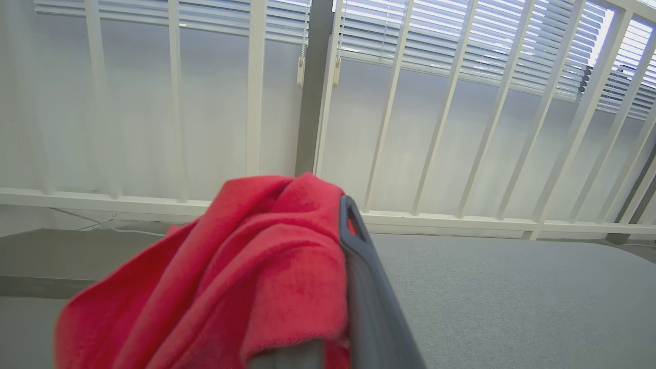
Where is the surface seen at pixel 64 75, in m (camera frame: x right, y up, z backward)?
(-0.883, 0.364, -0.797)

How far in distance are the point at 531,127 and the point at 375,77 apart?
608 millimetres

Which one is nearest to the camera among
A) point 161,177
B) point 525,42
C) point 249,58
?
point 249,58

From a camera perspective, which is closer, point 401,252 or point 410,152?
point 401,252

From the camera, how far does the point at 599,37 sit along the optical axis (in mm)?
845

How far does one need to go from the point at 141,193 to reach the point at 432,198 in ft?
3.864

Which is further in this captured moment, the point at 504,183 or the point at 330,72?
the point at 504,183

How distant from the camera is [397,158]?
1.019 metres

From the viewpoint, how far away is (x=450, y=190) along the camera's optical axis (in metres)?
1.026

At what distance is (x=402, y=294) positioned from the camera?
0.385 meters

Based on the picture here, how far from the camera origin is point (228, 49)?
862 millimetres

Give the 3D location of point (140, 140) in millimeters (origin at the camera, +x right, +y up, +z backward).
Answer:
(-704, 162, -928)

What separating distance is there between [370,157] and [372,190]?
229mm

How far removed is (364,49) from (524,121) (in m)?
0.679

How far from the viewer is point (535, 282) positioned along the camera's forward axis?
44.1cm

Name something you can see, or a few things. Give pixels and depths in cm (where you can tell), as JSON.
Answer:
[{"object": "seat", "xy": [512, 297], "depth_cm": 39.7}, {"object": "cloth", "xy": [246, 277]}]

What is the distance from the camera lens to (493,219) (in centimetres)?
99.4

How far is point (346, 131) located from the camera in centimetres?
100.1
